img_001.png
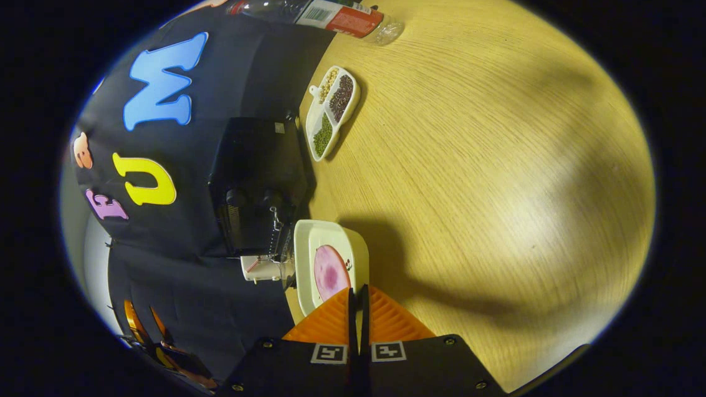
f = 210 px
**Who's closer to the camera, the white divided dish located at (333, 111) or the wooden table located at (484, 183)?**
the wooden table

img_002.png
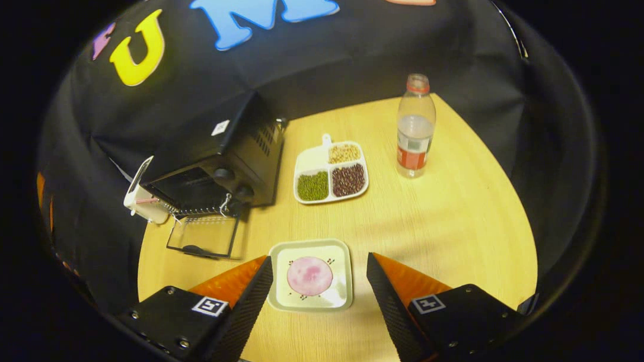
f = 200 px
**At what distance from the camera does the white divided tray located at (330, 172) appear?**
16.3in

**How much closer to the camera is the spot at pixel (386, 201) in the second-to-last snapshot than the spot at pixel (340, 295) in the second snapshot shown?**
3.1in

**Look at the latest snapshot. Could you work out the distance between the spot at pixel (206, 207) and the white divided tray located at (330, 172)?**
12.4in

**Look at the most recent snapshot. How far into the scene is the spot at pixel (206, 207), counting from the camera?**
15.6in

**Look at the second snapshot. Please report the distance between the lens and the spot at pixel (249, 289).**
3.6in

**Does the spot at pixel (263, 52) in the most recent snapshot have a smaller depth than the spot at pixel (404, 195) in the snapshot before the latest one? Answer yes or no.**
no

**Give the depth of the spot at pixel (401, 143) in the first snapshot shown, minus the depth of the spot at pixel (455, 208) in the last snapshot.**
-5.0in

